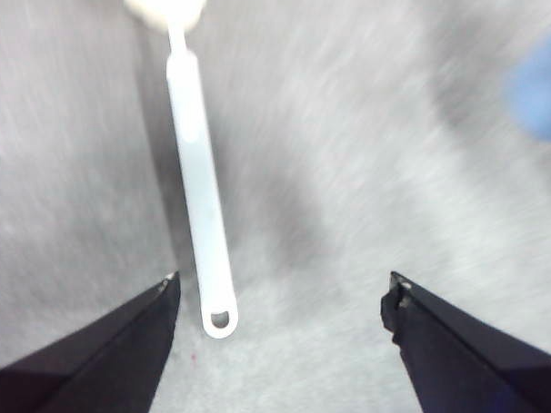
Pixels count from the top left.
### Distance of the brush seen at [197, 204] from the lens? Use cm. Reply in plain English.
In this image, the depth of the brush seen at [197, 204] is roughly 24.1 cm.

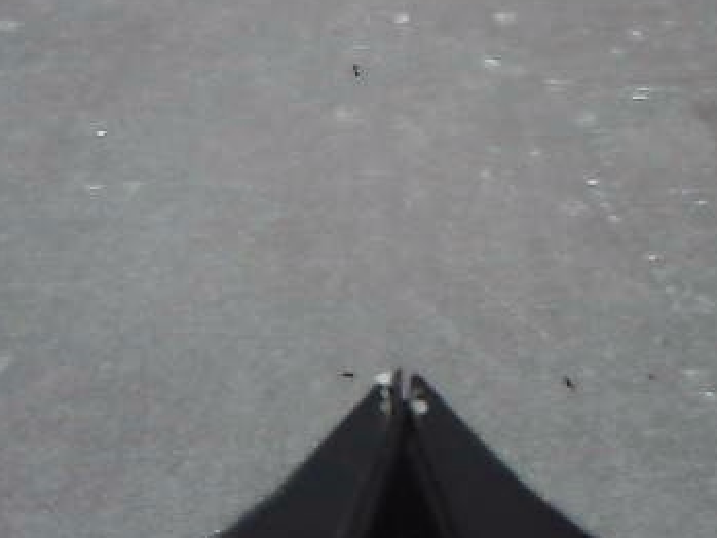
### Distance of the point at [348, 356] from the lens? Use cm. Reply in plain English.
In this image, the depth of the point at [348, 356] is roughly 31.3 cm.

